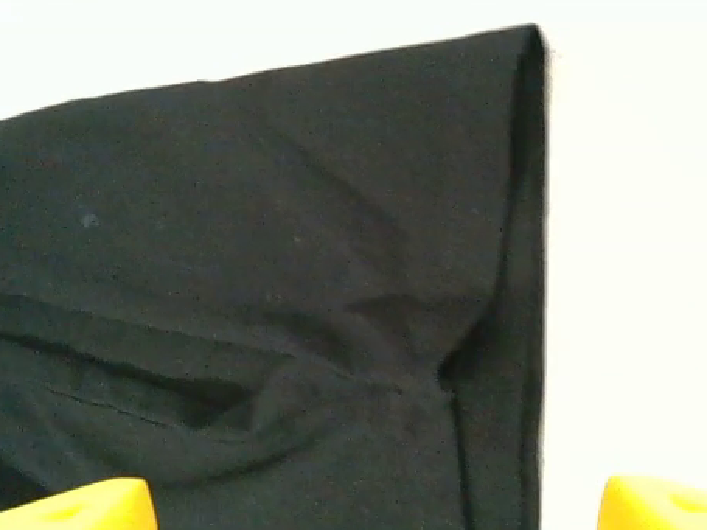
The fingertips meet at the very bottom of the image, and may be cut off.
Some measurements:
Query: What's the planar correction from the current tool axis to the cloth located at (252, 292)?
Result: Left by 45 mm and down by 36 mm
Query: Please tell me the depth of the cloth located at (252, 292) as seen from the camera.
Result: 234 mm
